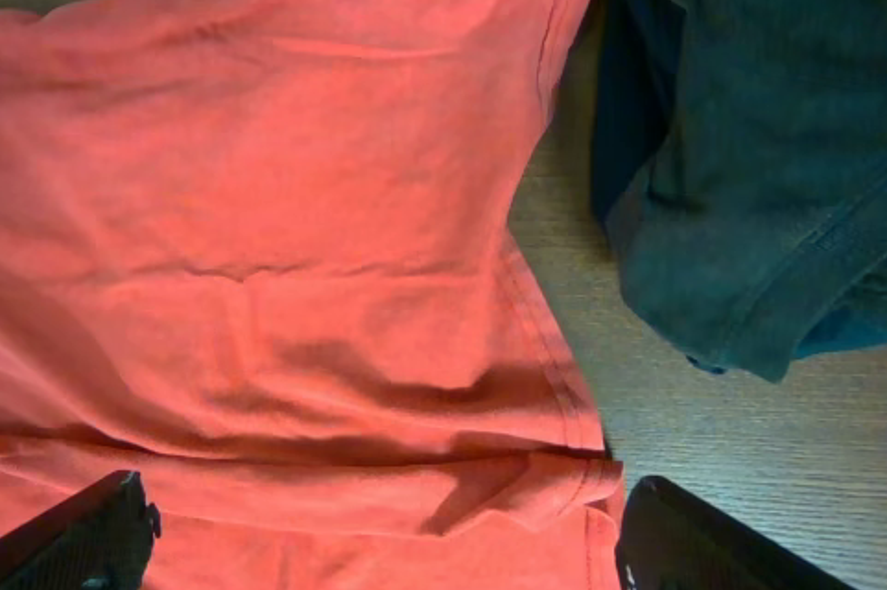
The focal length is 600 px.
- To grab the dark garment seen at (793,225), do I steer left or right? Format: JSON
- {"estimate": "right"}
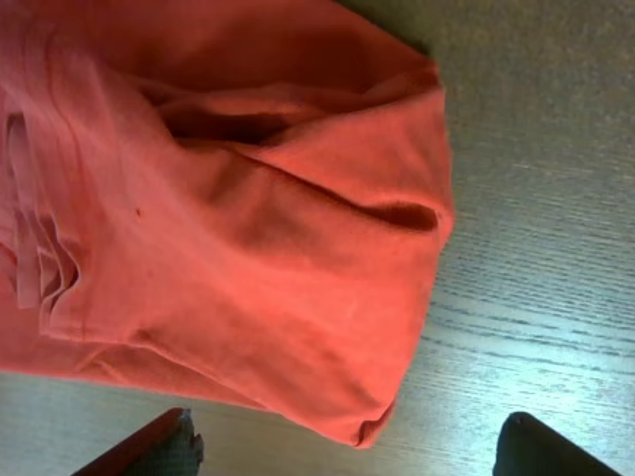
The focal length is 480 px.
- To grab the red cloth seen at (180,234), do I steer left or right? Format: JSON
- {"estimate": "left"}
